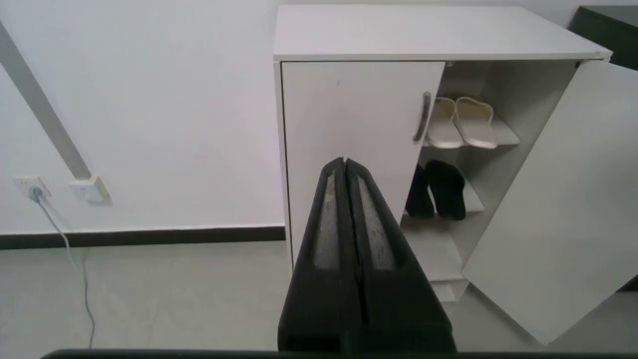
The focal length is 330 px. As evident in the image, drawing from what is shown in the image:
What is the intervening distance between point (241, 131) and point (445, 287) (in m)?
0.875

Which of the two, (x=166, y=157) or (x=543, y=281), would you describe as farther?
(x=166, y=157)

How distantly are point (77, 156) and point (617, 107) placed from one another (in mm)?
1318

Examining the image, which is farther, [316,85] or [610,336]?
[610,336]

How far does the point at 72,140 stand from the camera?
37.22 inches

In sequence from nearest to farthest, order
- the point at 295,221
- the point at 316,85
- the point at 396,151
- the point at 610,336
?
the point at 316,85 → the point at 396,151 → the point at 295,221 → the point at 610,336

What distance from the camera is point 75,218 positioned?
1165 millimetres

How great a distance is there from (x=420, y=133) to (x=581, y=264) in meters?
0.481

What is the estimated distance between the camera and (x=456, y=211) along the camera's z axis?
90.4 centimetres

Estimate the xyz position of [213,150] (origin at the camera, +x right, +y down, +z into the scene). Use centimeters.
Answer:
(-32.3, -10.2, 100.5)

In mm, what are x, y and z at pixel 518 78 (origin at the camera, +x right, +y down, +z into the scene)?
(479, -250, 773)

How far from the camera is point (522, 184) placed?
2.489 feet

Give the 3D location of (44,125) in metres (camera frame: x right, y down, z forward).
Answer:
(-0.749, -0.158, 0.883)

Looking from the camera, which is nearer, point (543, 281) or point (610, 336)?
point (543, 281)

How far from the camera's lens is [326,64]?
52.5 cm

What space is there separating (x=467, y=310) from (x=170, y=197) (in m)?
1.108

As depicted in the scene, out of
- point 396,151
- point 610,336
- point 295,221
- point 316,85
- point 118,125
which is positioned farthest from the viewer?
point 610,336

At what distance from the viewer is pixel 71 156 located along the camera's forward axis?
0.967 meters

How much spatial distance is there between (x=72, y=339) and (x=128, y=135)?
0.679m

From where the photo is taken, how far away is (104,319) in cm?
107.3

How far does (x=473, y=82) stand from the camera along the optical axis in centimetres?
92.2

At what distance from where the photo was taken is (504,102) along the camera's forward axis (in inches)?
32.81

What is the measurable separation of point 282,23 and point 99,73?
1.739 ft
